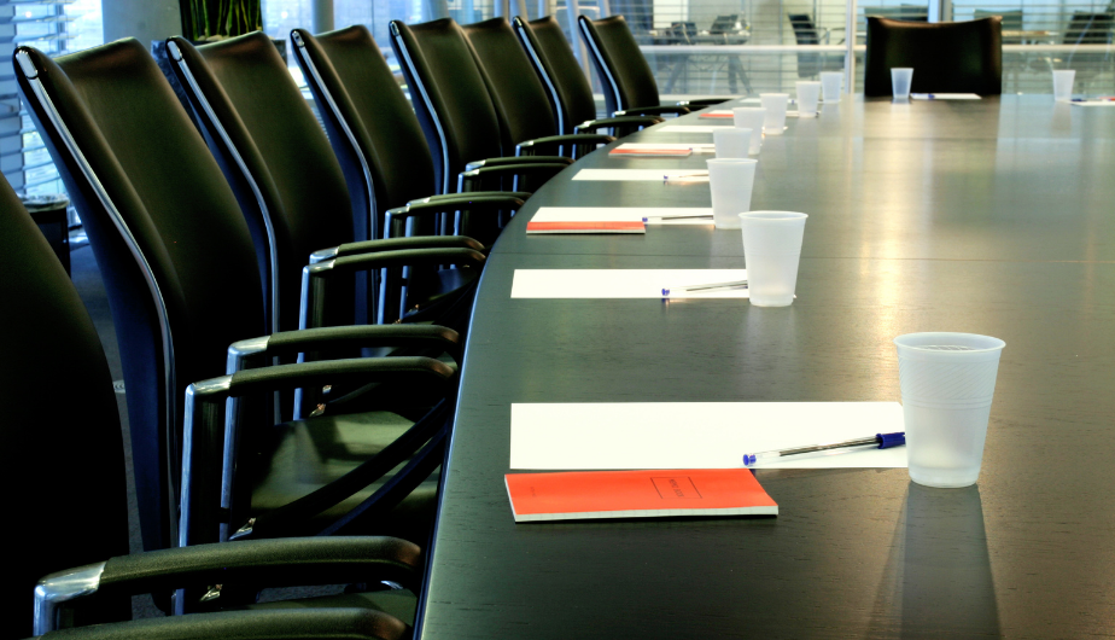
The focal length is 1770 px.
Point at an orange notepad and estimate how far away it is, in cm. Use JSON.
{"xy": [637, 495], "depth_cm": 114.3}
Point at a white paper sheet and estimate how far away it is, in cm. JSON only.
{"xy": [699, 435], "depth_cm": 126.7}
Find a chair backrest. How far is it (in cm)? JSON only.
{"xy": [150, 242], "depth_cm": 167.2}
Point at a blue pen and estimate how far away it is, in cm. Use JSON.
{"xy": [830, 447], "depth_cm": 122.7}
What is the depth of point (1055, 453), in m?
1.215
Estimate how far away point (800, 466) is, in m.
1.210
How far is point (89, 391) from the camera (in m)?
1.458
